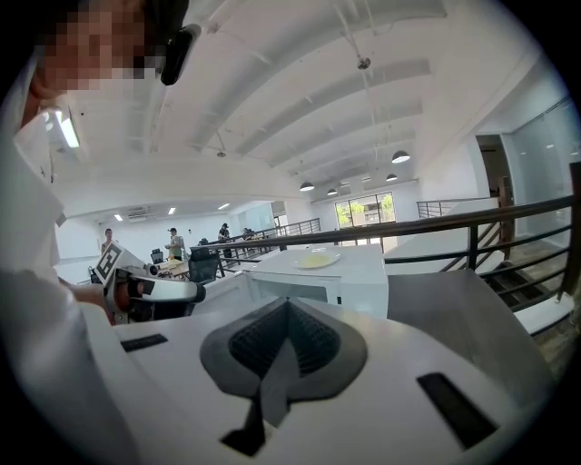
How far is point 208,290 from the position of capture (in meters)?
0.359

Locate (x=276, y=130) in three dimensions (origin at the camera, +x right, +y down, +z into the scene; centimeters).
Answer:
(-35.8, -279.7, 328.4)

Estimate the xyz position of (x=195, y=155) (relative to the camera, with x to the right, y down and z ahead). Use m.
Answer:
(-2.732, -2.219, 3.259)

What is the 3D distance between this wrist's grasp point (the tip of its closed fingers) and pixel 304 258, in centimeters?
36.6

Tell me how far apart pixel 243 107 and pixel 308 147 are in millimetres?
2577

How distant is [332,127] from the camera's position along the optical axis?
11.244 feet

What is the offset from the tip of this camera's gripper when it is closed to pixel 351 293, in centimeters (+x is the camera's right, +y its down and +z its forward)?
(13.8, 7.7, 15.4)

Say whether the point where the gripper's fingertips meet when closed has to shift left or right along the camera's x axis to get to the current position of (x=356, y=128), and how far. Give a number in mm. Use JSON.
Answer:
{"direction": "right", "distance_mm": 2029}

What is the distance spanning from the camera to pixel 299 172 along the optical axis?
5.831 meters

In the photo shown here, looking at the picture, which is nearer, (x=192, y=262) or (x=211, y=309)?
(x=211, y=309)

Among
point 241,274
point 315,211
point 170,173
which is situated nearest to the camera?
point 241,274

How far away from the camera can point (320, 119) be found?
3086 millimetres

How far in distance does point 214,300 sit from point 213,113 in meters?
3.463

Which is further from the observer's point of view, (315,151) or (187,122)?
(315,151)

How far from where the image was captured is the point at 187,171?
3217 mm

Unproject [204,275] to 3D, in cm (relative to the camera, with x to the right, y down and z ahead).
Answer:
(-111.8, 57.8, 160.8)

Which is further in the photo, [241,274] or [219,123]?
[219,123]

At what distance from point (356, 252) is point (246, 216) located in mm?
5969

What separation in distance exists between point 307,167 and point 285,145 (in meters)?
1.656

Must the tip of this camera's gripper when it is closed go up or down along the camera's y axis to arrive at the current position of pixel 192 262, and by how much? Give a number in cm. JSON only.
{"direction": "down", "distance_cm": 38.9}

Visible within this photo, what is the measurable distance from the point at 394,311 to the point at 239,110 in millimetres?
3893

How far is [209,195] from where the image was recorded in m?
3.789

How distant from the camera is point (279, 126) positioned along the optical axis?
10.526 feet

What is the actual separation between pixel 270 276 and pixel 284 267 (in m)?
0.055

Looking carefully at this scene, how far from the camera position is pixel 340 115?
2911 mm

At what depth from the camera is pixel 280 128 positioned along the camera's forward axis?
126.63 inches

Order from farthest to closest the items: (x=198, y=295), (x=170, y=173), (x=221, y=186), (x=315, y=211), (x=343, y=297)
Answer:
(x=315, y=211), (x=221, y=186), (x=170, y=173), (x=343, y=297), (x=198, y=295)
